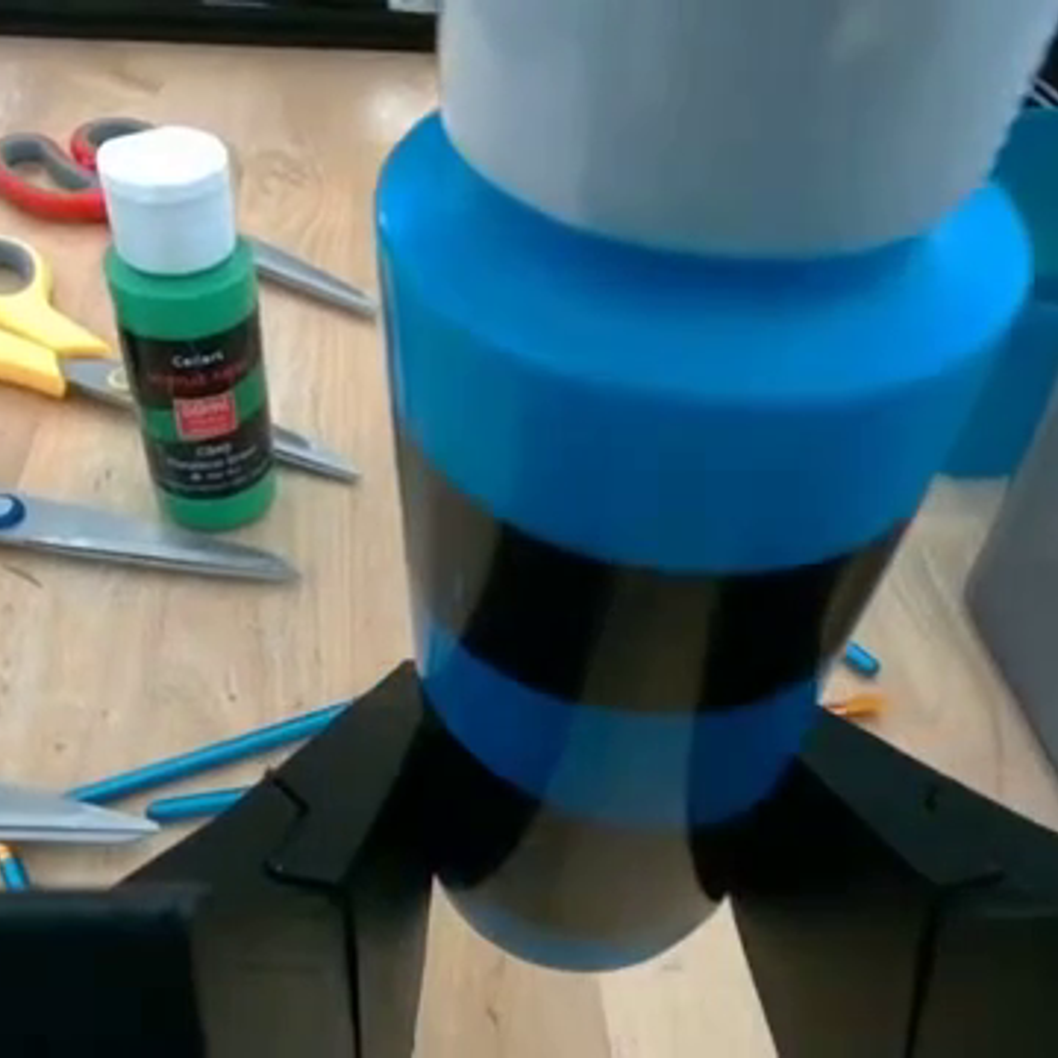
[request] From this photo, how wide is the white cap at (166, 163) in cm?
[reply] approximately 2.5 centimetres
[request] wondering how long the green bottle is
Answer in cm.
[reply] approximately 9.8 centimetres
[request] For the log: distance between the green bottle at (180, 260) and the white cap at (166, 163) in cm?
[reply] approximately 2.0 centimetres
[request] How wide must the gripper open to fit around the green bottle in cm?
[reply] approximately 3.1 centimetres
